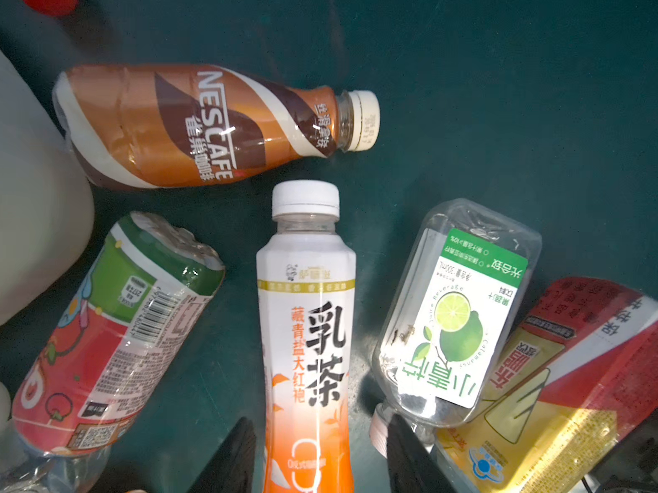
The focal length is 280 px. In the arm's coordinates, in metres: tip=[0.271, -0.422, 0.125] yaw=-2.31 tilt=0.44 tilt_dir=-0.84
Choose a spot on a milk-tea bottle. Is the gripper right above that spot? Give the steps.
Milk-tea bottle: pixel (305, 338)
Where the gripper would land: (311, 379)
Offset right in the picture ≈ -0.003 m
Offset up in the picture ≈ 0.019 m
Picture right, in the arm's axes = (cos(yaw), sin(yaw)) = (cos(-2.31), sin(-2.31)) = (-0.674, -0.739)
Picture up, in the arm's axes = (-sin(yaw), cos(yaw)) = (0.739, -0.674)
Move = offset right × picture right + offset up × picture up = -0.003 × (-0.674, -0.739) + 0.019 × (0.739, -0.674) = (0.016, -0.011) m
Goal = tip + move = (0.271, -0.422) + (0.016, -0.011) = (0.287, -0.433) m
Distance to move = √(0.016² + (-0.011)²) = 0.019 m
Lined up (within 0.02 m)? 0.019 < 0.02, so yes
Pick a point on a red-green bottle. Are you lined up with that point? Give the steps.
Red-green bottle: pixel (117, 338)
Where the gripper would land: (311, 379)
Offset right in the picture ≈ -0.095 m
Offset up in the picture ≈ 0.017 m
Picture right, in the arm's axes = (cos(yaw), sin(yaw)) = (cos(-2.31), sin(-2.31)) = (-0.674, -0.739)
Picture up, in the arm's axes = (-sin(yaw), cos(yaw)) = (0.739, -0.674)
Move = offset right × picture right + offset up × picture up = -0.095 × (-0.674, -0.739) + 0.017 × (0.739, -0.674) = (0.077, 0.059) m
Goal = tip + move = (0.271, -0.422) + (0.077, 0.059) = (0.348, -0.363) m
Distance to move = √(0.077² + 0.059²) = 0.097 m
Lined up (within 0.02 m)? 0.097 ≥ 0.02, so no
